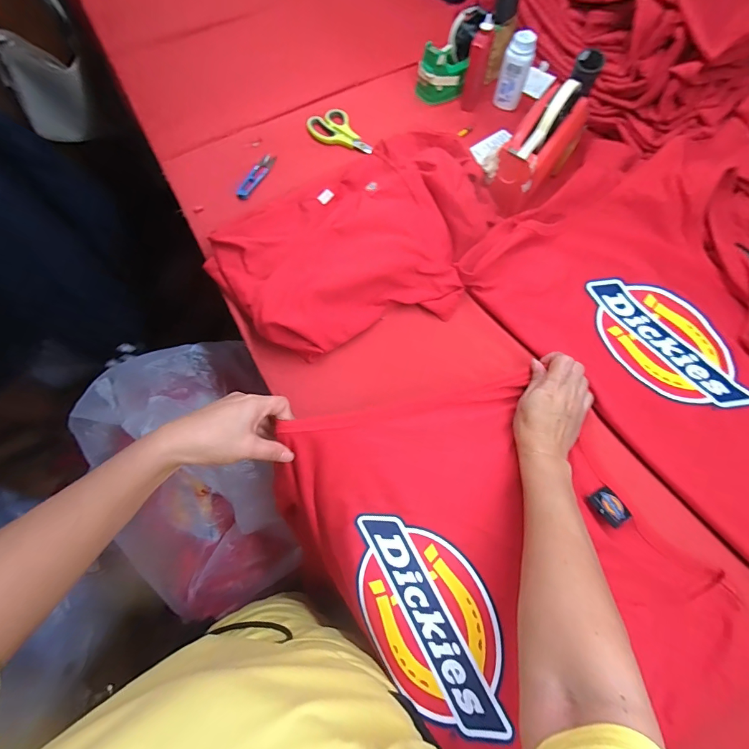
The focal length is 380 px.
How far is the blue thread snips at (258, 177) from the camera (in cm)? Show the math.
Edge pixels: (273, 155), (237, 198)
Physical size: about 8.9 cm
Apparent size = sqrt((273 - 237)^2 + (198 - 155)^2) = 56 px
Distance from the camera = focal length * physical size / apparent size = 380 * 8.9 / 56 = 60.4 cm
